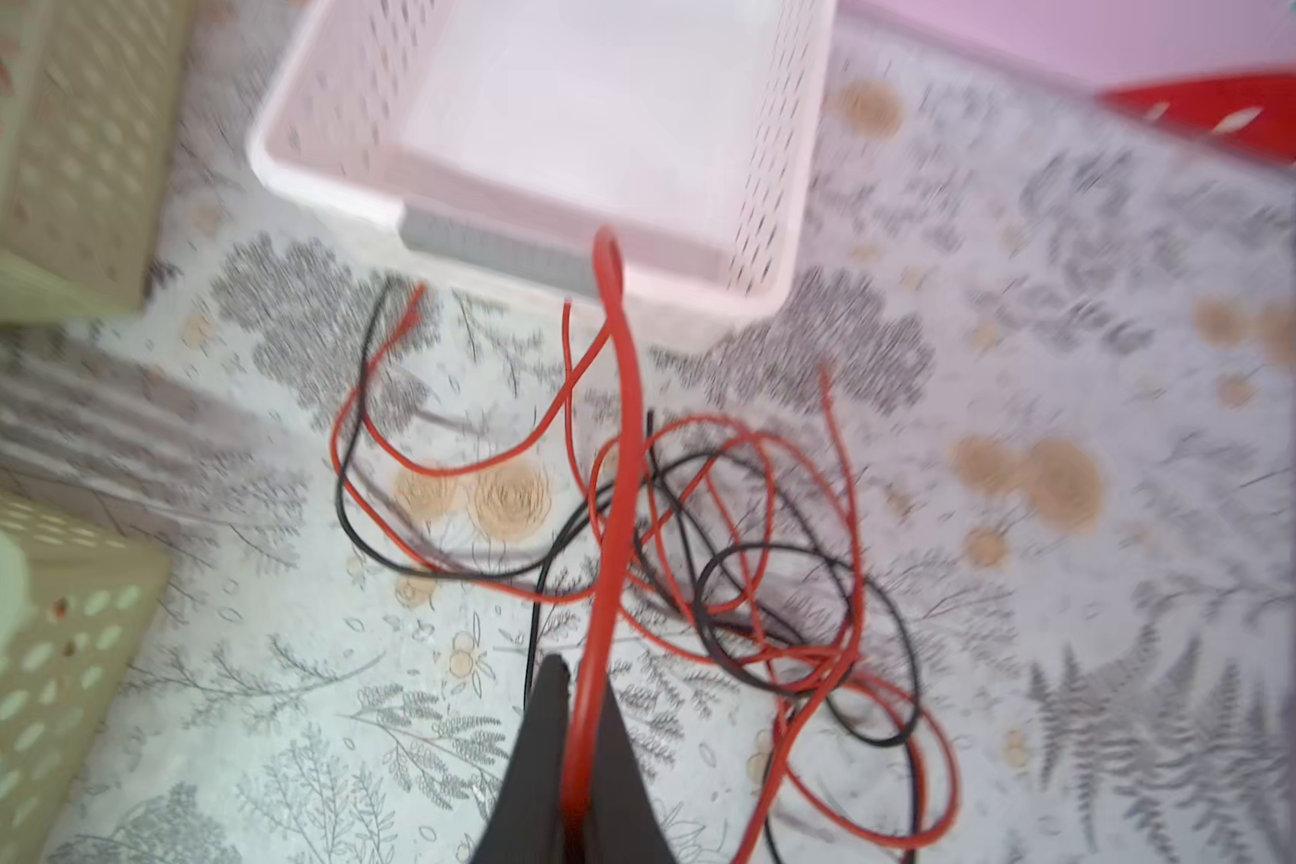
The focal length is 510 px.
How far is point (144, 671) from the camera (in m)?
0.22
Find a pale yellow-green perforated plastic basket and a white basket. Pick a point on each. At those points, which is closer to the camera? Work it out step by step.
Pale yellow-green perforated plastic basket: pixel (29, 236), depth ≈ 19.7 cm
White basket: pixel (507, 99), depth ≈ 29.8 cm
Comparison: 19.7 < 29.8
Closer: pale yellow-green perforated plastic basket
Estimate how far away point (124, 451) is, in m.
0.24
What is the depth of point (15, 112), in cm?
19.1
